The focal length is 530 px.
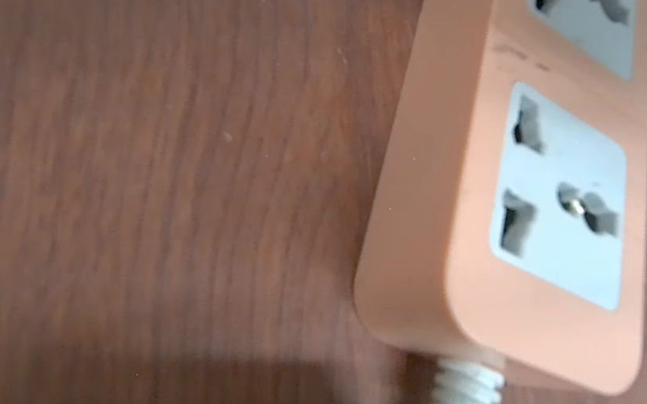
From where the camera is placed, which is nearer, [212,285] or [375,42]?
[212,285]

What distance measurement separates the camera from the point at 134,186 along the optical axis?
0.302 feet

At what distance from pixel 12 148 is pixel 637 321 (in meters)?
0.108

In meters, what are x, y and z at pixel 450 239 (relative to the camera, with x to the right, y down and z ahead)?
(0.020, 0.005, 0.082)

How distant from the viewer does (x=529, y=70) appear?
94 millimetres

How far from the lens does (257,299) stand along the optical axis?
98mm

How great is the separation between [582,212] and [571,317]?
0.060ft

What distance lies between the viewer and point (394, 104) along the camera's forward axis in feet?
0.380

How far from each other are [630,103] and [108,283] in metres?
0.104

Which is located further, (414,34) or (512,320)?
(414,34)

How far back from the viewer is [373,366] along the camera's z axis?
0.348 ft

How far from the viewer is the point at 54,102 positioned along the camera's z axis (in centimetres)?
8.8

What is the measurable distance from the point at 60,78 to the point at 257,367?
56mm

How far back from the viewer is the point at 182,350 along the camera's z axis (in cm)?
9.2

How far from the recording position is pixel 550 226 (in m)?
0.089

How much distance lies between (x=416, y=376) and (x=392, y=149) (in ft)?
0.142

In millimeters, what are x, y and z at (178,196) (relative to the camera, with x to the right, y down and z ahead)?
(-24, -1, 95)

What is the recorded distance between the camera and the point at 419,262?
8.6 centimetres

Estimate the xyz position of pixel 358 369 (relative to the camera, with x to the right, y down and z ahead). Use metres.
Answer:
(0.007, 0.029, 0.105)

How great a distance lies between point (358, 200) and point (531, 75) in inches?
1.62
